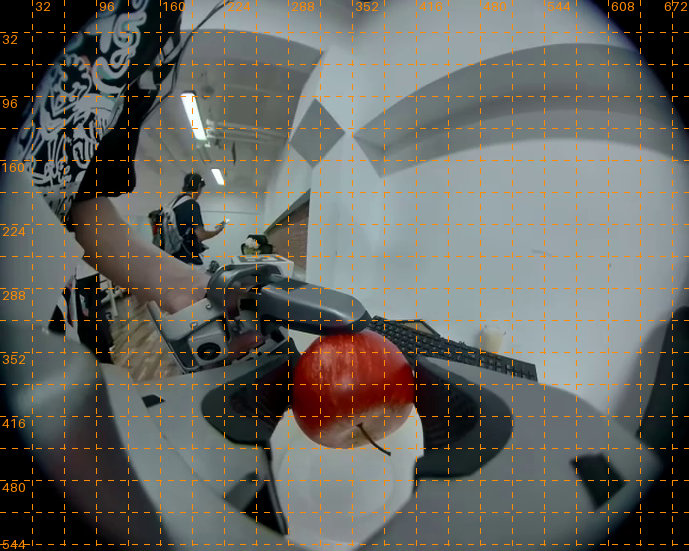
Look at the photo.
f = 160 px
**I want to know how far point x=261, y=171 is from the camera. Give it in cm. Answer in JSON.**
{"value_cm": 391.3}

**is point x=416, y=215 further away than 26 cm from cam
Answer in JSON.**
{"value": true}

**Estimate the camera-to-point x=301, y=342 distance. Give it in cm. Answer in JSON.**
{"value_cm": 39.3}

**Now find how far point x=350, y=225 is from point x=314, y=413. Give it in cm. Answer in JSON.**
{"value_cm": 65.9}

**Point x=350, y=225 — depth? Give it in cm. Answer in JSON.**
{"value_cm": 65.7}

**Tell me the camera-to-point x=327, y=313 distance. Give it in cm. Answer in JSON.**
{"value_cm": 9.5}

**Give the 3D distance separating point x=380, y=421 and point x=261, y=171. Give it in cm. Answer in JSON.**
{"value_cm": 557.7}

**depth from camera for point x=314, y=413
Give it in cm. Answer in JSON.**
{"value_cm": 6.2}

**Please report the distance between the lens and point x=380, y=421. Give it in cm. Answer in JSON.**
{"value_cm": 6.5}

